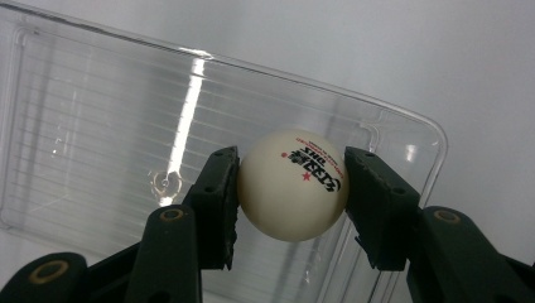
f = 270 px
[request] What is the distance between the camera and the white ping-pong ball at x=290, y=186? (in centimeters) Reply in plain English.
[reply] The distance between the lens and the white ping-pong ball at x=290, y=186 is 7.2 centimeters.
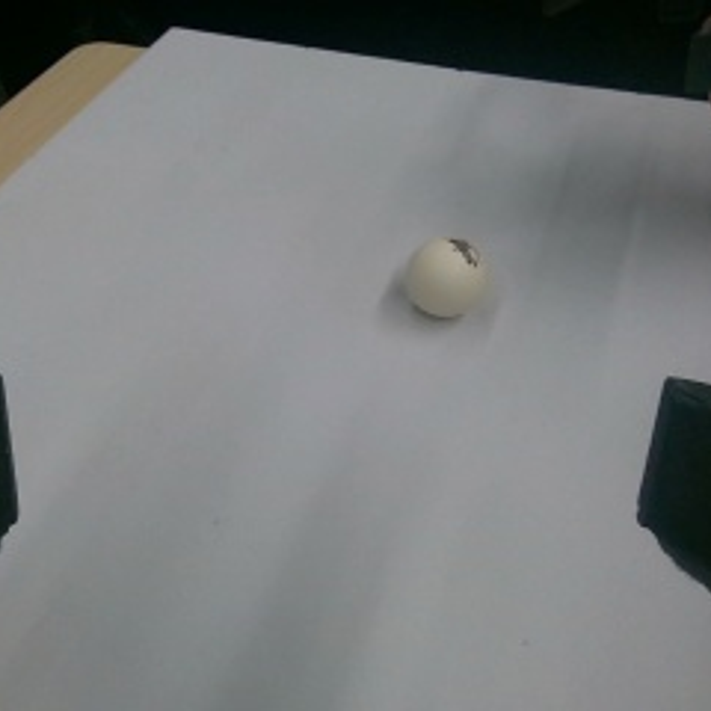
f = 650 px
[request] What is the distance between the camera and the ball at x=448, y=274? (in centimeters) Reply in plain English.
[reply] The distance between the lens and the ball at x=448, y=274 is 30.5 centimeters.
